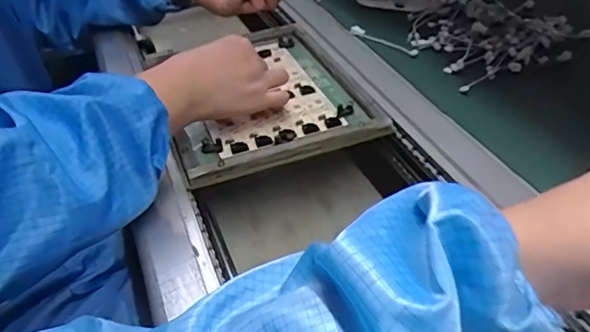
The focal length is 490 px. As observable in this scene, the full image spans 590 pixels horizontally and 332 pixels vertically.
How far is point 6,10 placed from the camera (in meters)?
0.518

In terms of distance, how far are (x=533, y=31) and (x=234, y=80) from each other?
1.170ft

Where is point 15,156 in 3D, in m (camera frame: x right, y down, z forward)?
(-0.158, -0.005, 0.272)

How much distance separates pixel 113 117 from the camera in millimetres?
330

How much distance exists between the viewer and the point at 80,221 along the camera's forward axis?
11.75 inches

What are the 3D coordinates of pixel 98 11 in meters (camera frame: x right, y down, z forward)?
(-0.252, -0.198, 0.619)

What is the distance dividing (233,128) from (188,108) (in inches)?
3.25

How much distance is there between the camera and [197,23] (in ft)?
3.089

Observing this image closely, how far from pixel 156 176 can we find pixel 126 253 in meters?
0.244

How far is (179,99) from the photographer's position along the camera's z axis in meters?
0.407

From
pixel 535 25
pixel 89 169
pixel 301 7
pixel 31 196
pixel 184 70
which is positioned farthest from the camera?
pixel 301 7

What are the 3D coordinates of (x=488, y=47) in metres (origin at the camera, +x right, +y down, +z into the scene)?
(0.216, -0.133, 0.549)

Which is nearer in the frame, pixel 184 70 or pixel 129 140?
pixel 129 140

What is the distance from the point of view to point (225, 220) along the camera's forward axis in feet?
1.816

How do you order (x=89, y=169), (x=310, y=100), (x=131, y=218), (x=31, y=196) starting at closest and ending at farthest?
(x=31, y=196)
(x=89, y=169)
(x=131, y=218)
(x=310, y=100)

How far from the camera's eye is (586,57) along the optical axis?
0.549m

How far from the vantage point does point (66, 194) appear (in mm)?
295

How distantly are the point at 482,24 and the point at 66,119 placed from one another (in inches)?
18.90

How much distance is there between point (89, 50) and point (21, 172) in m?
0.474

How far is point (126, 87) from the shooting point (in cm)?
34.5

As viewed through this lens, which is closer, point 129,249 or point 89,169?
point 89,169

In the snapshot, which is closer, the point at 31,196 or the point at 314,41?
the point at 31,196

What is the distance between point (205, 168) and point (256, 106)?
7.8cm
